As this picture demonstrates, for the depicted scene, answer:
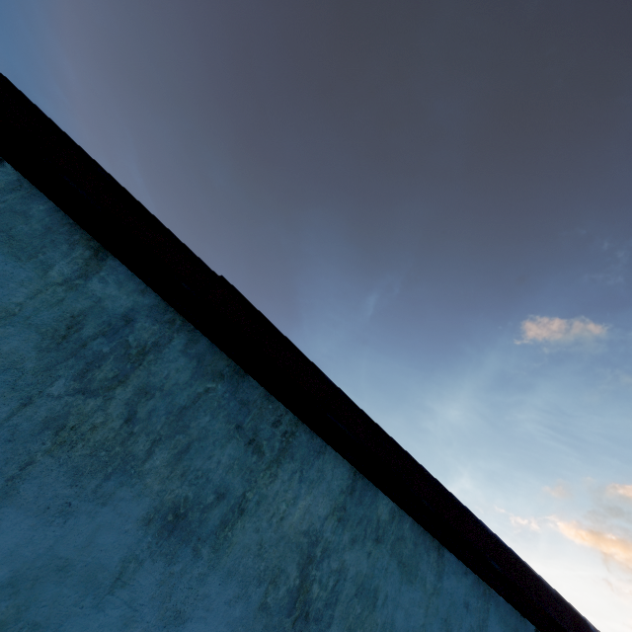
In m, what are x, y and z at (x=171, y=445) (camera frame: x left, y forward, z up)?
(0.63, 1.37, -0.56)

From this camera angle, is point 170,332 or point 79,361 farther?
point 170,332

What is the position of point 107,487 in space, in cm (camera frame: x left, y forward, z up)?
(81, 122, -66)

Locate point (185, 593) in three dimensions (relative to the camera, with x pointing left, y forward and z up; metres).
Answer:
(0.51, 1.24, -1.09)

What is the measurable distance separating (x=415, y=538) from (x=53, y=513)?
1790 mm

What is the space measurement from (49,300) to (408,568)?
2.25 metres

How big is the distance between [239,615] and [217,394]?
0.90 metres

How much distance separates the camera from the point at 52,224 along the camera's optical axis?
4.64 feet

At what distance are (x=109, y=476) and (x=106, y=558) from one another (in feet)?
0.90

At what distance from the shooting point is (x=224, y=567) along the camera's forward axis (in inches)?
52.4

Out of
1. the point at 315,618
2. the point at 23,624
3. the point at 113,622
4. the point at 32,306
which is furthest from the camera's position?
the point at 315,618

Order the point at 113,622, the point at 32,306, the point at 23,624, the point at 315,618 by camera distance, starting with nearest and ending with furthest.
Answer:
the point at 23,624 < the point at 113,622 < the point at 32,306 < the point at 315,618

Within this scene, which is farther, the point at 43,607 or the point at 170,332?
the point at 170,332

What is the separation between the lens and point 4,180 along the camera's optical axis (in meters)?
1.37

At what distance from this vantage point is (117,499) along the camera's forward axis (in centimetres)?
122

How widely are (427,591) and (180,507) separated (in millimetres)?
1490

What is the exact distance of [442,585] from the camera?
185 centimetres

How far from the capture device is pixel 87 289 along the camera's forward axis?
1401 millimetres

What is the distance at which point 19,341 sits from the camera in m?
1.23

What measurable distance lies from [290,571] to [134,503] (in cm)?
77

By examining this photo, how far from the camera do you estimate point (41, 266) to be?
52.9 inches

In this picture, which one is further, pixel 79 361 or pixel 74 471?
pixel 79 361

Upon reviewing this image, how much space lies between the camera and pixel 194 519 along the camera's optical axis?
4.36 ft
